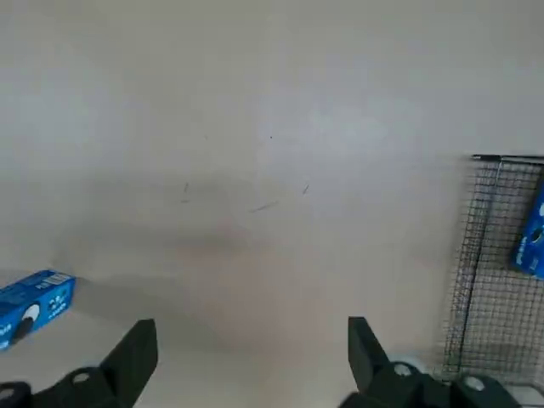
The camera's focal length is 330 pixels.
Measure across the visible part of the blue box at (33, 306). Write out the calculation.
True size ≈ 7.6 cm
Edge pixels: (18, 282), (44, 324)
Apparent size = √((44 - 18)² + (324 - 282)²) = 49 px
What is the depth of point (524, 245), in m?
0.52
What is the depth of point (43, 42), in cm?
49.8
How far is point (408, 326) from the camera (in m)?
0.57
